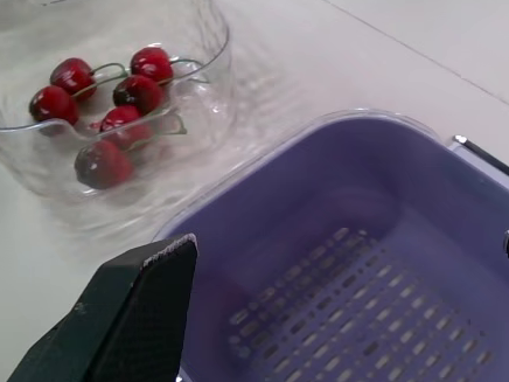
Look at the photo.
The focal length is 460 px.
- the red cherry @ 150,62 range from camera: 32.8 cm
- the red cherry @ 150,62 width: 2.8 cm
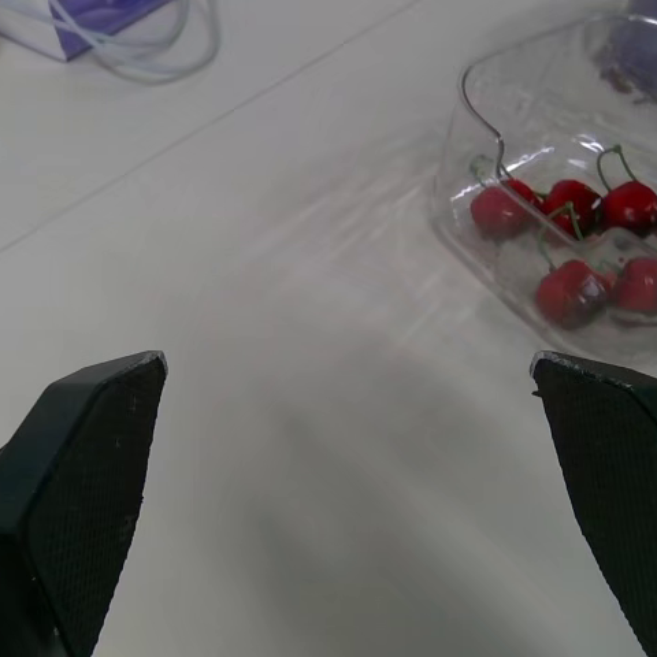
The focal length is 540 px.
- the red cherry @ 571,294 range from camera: 24.1 cm
